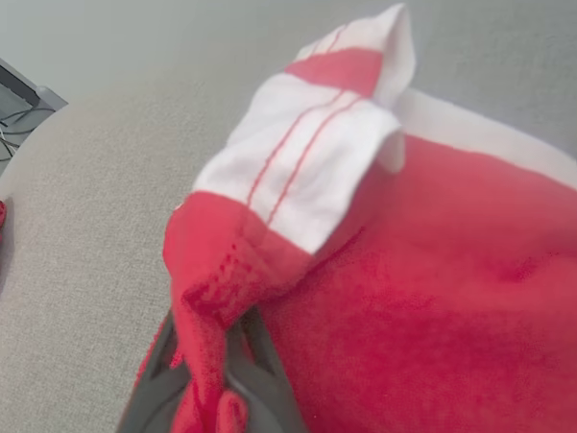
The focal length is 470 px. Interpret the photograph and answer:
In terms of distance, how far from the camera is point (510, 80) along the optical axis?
0.737 ft

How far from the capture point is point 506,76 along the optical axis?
0.745 feet

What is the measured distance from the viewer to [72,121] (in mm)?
497

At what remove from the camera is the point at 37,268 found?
0.347 meters

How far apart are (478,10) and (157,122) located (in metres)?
0.234

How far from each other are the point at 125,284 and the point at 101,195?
0.353ft

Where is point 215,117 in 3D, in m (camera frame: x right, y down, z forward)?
(-0.051, -0.069, 0.332)

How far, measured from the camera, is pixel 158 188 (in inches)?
12.44

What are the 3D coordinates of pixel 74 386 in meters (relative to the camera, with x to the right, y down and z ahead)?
(-0.122, 0.098, 0.256)

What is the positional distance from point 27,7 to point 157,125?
0.593 meters

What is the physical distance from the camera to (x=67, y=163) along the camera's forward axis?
0.428 m

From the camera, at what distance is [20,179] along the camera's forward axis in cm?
47.9

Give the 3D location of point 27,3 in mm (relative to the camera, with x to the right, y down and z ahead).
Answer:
(-443, -367, 754)

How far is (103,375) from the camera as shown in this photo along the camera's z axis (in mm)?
248

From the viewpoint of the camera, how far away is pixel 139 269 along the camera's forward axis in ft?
0.916
